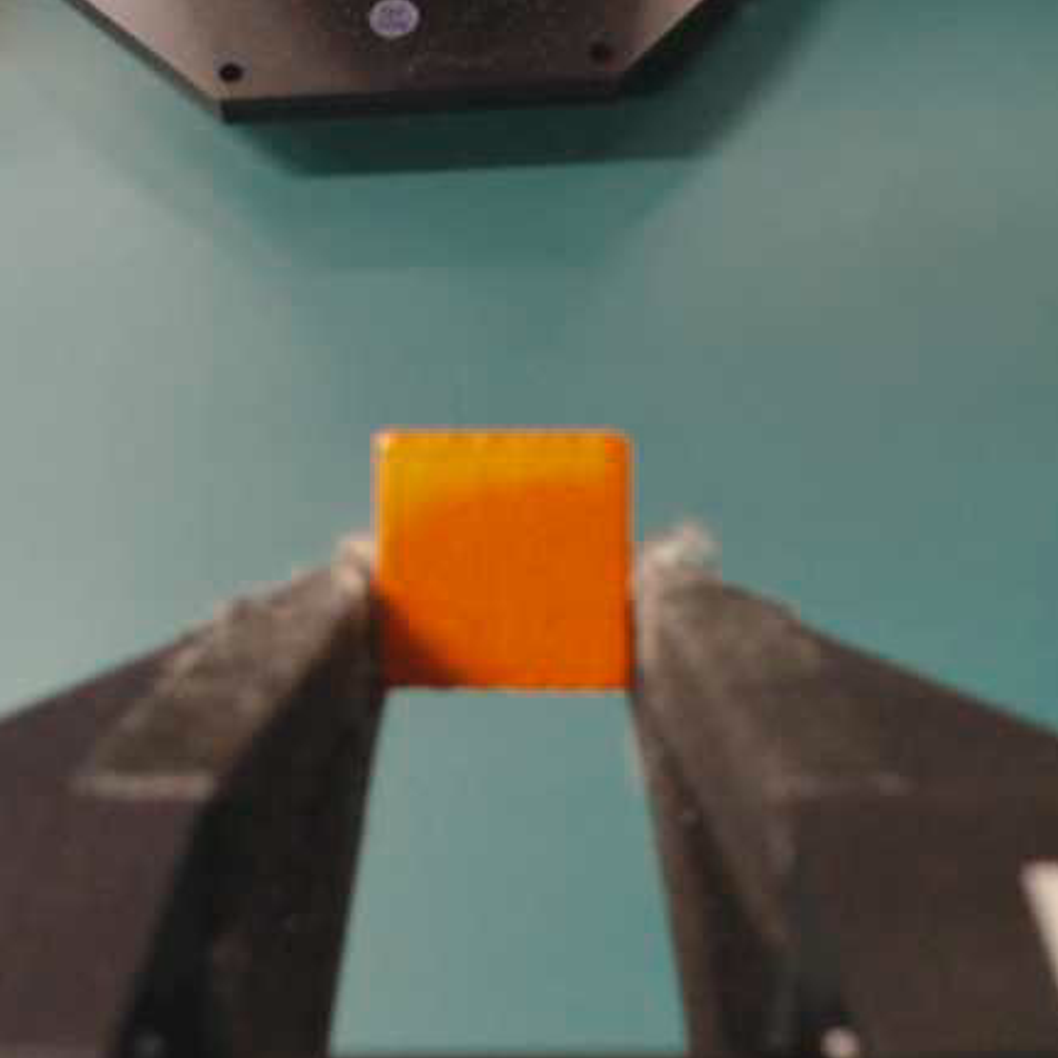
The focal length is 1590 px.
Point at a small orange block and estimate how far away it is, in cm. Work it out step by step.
Location: (500, 559)
Edge pixels: (373, 560), (633, 560)
Size in pixels = 633 - 373 = 260 px
Physical size ~ 2.4 cm
Distance = focal length * physical size / size in pixels = 1590 * 2.4 / 260 = 14.7 cm
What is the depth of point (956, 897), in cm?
7.7
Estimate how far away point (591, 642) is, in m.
0.14
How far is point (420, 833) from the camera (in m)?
0.27
